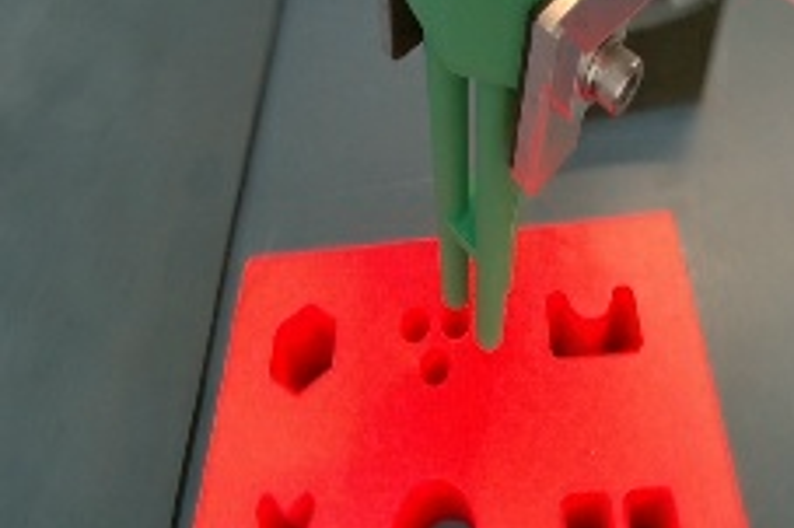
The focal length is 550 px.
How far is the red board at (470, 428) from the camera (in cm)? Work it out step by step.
Actual size: about 22.8 cm
Edge pixels: (215, 428), (722, 428)
Apparent size = 722 - 215 = 507 px
Depth = focal length * actual size / apparent size = 550 * 22.8 / 507 = 24.7 cm
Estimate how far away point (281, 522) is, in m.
0.259
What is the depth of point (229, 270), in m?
0.366
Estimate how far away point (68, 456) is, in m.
0.266
